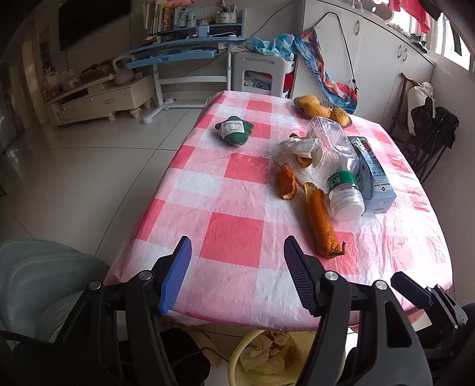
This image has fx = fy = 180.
Prompt: If the long orange peel @ column 322, row 227 were nudged slightly to the left in the image, would the gap between it and the green wrapped packet @ column 233, row 131 in the photo shrink?
Response: yes

Prompt: Counting items across the picture from one side, which side, left or right, should you count from for the long orange peel @ column 322, row 227 to be counted after the green wrapped packet @ column 233, row 131?
Response: left

